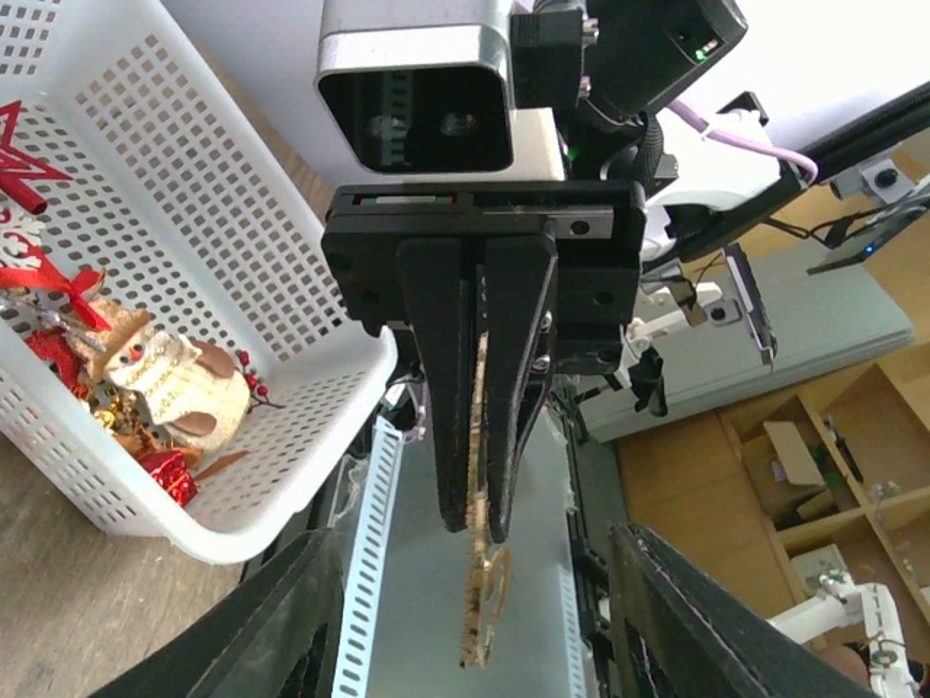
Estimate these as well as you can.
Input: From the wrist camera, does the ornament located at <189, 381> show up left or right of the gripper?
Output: Left!
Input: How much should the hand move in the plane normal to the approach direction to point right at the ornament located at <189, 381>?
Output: 191 millimeters to the left and 106 millimeters down
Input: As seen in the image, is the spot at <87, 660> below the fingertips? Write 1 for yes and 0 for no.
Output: 1
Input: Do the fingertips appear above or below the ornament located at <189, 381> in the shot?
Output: Below
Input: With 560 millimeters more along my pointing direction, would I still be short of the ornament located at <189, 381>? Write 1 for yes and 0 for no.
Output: 0
